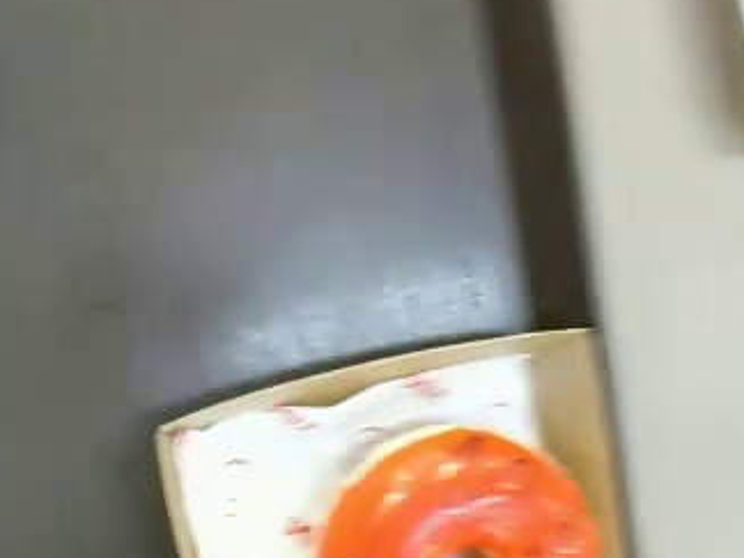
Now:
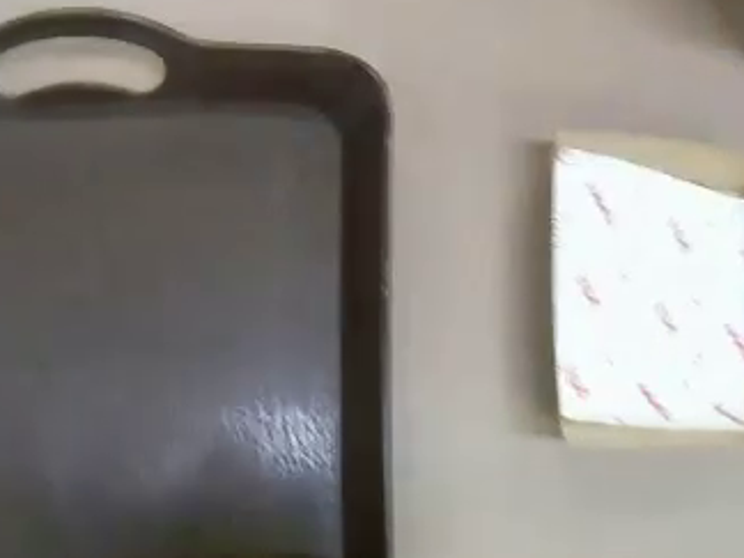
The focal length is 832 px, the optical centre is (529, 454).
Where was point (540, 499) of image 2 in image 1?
[740, 227]
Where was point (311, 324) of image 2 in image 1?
[438, 38]
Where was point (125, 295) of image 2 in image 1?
[185, 36]
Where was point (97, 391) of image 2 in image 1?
[165, 163]
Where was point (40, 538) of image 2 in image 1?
[114, 380]
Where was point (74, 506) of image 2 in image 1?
[156, 324]
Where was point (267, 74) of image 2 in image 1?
out of view
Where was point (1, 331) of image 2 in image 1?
[19, 118]
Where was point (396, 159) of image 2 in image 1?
out of view
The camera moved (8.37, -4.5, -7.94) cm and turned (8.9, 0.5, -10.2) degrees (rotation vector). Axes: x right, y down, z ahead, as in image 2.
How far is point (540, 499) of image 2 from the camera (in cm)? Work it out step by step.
Match in image 1: (740, 227)
Lens distortion: too large to triangulate
Estimated depth ≈ 39.7 cm
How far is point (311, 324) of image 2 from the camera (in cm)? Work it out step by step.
Match in image 1: (438, 38)
Lens distortion: too large to triangulate
Estimated depth ≈ 35.0 cm
